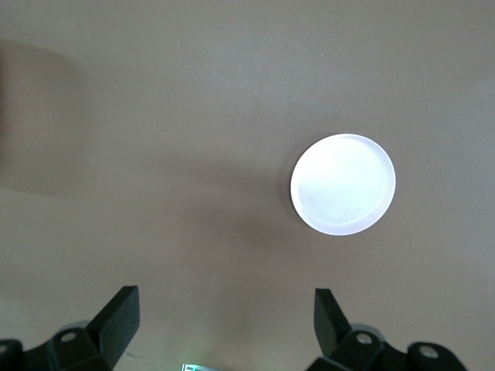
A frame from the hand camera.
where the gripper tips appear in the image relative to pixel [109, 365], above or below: Above.
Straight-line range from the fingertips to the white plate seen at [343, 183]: 16.8 inches.
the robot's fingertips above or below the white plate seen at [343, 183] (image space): Below.
